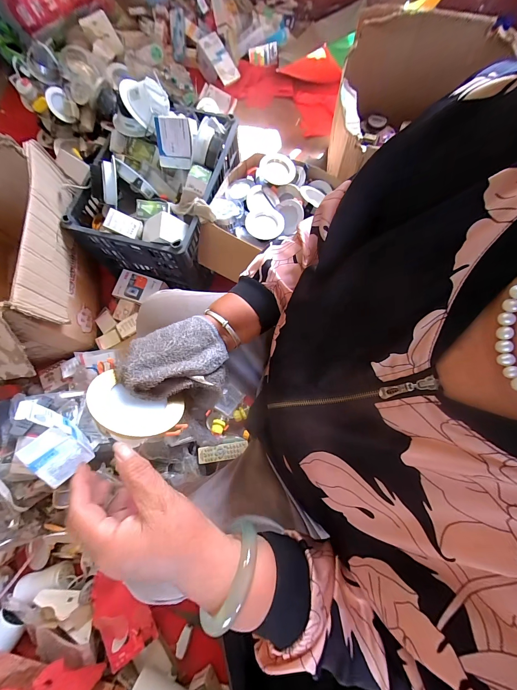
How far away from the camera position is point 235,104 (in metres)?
1.202

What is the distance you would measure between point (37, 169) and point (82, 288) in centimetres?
30.5

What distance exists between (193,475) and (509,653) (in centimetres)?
68.0

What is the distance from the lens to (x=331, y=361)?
255 millimetres

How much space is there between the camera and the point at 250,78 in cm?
123.8

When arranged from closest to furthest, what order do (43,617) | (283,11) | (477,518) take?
(477,518)
(43,617)
(283,11)

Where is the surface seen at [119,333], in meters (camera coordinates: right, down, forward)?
(-0.423, -0.035, 0.842)

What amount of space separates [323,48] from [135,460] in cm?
138.6

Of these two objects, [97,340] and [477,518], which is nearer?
[477,518]

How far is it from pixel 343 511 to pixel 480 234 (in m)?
0.229

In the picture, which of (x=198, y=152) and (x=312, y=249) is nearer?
(x=312, y=249)

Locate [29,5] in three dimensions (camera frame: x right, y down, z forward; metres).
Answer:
(-0.955, -1.416, 1.158)

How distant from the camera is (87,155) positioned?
1.093 metres

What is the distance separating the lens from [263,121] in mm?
1271

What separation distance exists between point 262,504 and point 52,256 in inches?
29.75

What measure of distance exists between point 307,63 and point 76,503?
1.539m

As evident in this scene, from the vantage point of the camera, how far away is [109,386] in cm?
29.0

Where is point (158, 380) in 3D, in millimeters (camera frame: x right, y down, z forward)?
(-102, 36, 282)

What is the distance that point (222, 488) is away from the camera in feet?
1.357

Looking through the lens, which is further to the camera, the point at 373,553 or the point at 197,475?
the point at 197,475

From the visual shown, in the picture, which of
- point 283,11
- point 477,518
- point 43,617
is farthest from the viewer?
point 283,11

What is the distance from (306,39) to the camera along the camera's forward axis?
1391 millimetres

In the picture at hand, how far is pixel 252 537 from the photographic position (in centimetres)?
23.9
